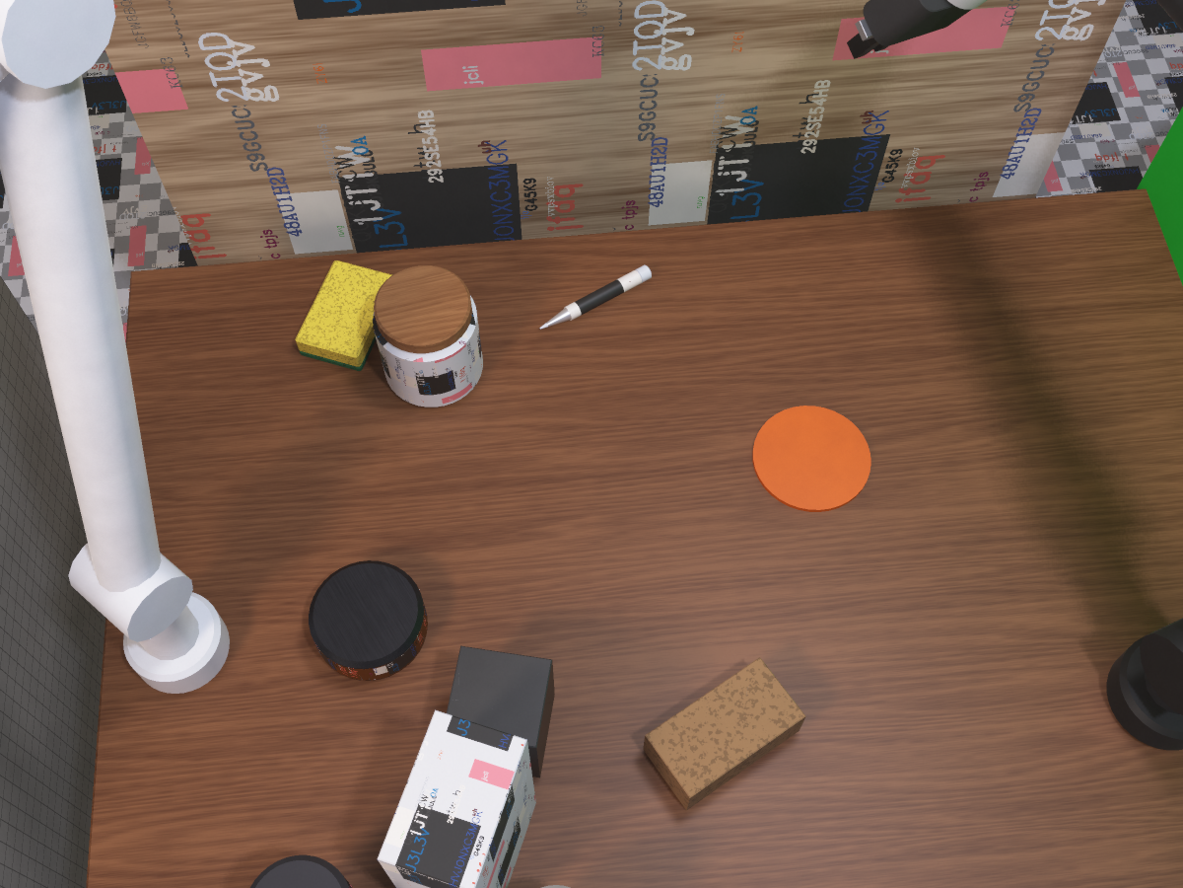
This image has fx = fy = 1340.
How far is the box at (723, 733) from me, looking through this camera, in cm? Answer: 94.4
How far is the sponge at (342, 317) from me, looking through this camera, in cm? Answer: 112.5
How far is the marker at (600, 296) from me, looking through this camera, in cm? Answer: 115.0
How far is point (229, 368) from me, looking through this camera, in cm? Answer: 112.9
How far is point (684, 790) from me, looking through this camera, in cm? Answer: 92.5
How far is point (41, 373) from me, looking through this camera, in cm? Answer: 126.2
Estimate how far from the lens point (1174, 611) is. Give it in cm. Answer: 102.8
